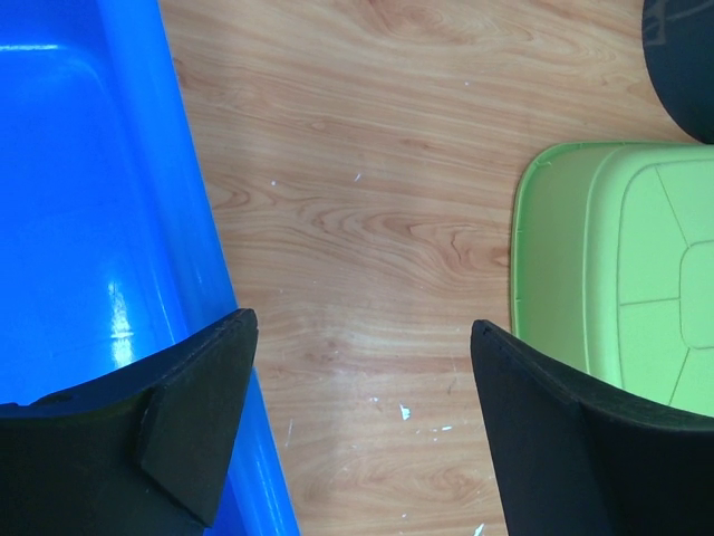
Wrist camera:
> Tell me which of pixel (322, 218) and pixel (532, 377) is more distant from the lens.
Pixel (322, 218) is deeper.
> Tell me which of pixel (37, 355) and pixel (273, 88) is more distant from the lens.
Pixel (273, 88) is deeper.
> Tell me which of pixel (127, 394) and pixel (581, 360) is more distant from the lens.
Pixel (581, 360) is deeper.
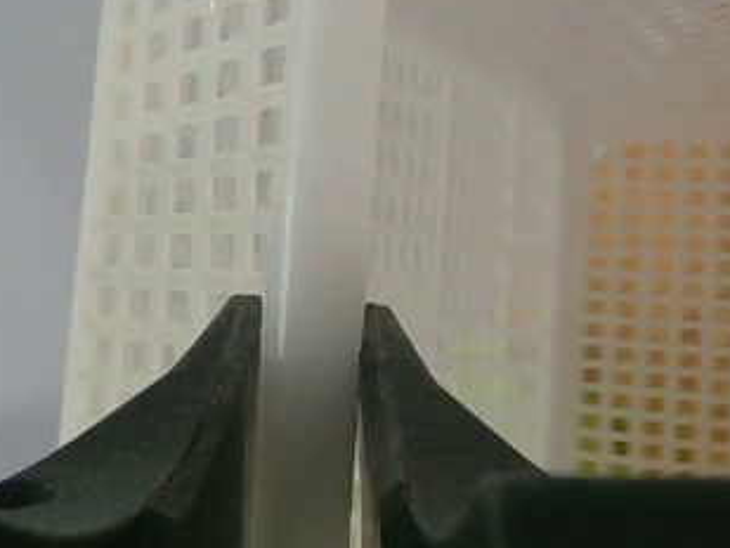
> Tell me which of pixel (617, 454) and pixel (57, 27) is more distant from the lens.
Pixel (57, 27) is deeper.
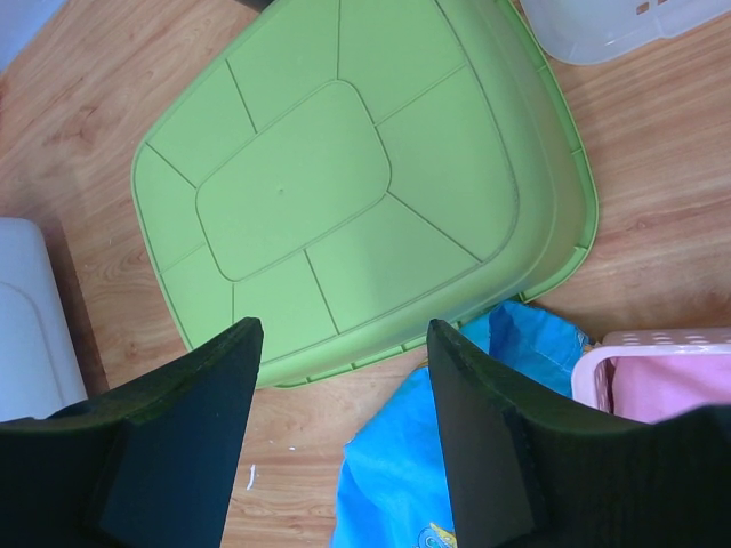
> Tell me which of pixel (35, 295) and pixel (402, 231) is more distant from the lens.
Pixel (35, 295) is deeper.
